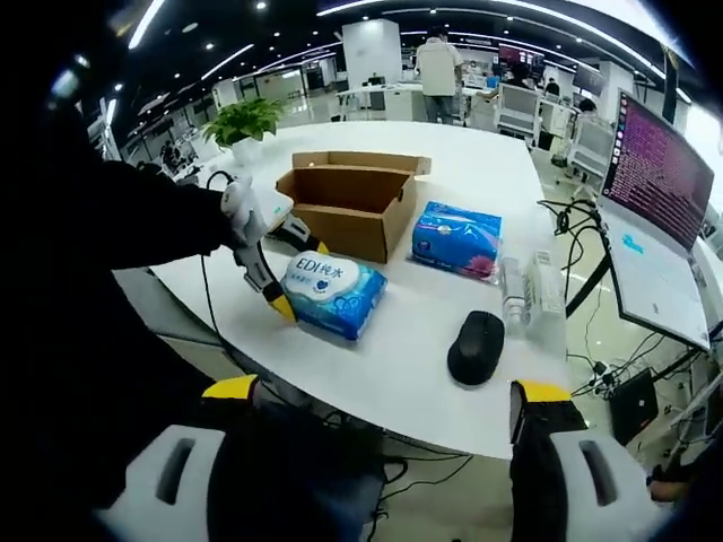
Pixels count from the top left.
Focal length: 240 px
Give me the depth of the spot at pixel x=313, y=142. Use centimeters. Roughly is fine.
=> 91 cm
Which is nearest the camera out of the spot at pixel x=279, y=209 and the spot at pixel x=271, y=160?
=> the spot at pixel x=279, y=209
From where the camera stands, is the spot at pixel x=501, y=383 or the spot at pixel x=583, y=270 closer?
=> the spot at pixel x=501, y=383
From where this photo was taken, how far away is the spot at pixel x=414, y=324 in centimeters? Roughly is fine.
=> 32 cm
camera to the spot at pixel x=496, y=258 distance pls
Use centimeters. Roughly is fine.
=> 32 cm
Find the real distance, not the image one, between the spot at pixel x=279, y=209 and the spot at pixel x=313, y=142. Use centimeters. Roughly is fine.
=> 86 cm
